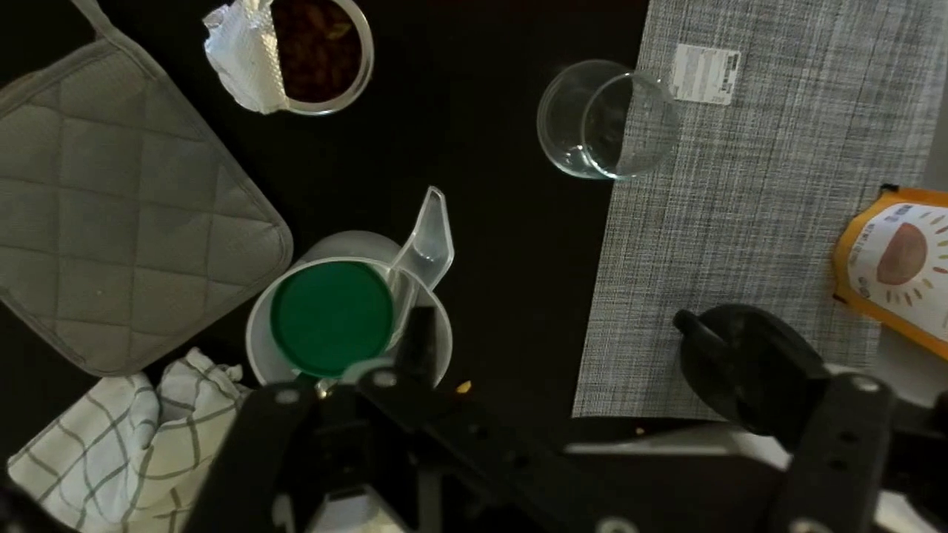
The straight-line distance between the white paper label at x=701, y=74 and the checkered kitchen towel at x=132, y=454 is 55.5 cm.
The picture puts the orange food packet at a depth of 50.5 cm.
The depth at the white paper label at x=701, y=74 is 47.5 cm.
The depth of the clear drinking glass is 46.1 cm.
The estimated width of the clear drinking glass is 9.7 cm.
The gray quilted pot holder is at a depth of 41.9 cm.
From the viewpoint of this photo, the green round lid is 38.6 cm away.
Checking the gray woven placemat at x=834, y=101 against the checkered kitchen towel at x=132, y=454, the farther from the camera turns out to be the gray woven placemat.
